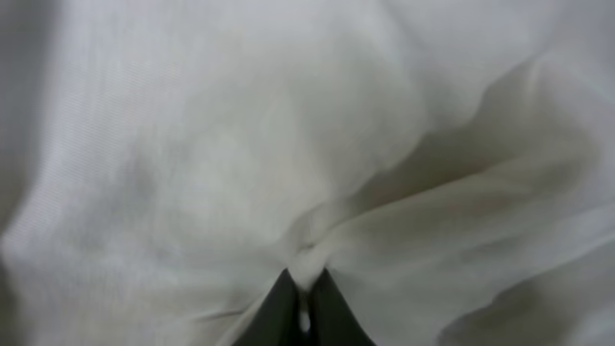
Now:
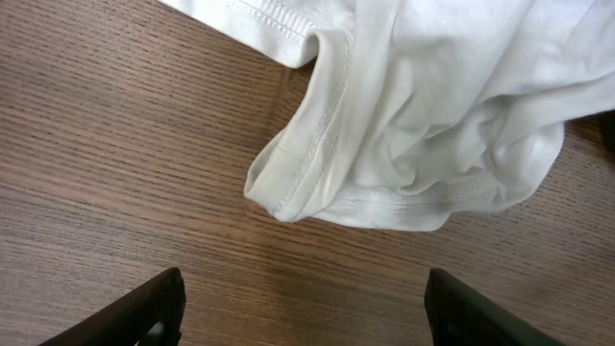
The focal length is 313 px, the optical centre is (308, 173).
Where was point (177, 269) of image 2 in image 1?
on the gripper
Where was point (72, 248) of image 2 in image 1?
out of view
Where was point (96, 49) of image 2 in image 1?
out of view
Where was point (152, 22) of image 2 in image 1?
out of view
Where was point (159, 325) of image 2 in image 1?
on the gripper
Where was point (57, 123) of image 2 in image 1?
out of view
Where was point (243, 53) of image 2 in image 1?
out of view
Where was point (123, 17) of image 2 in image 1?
out of view
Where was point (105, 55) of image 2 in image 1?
out of view
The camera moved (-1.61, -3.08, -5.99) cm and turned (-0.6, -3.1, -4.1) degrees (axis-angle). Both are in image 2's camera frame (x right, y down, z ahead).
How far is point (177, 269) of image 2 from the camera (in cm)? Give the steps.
Same point in image 1: it moves with the camera, so can't triangulate
Depth ≈ 9.1 cm
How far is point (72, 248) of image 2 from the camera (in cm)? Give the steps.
Same point in image 1: out of view, so can't triangulate
Depth ≈ 14.5 cm
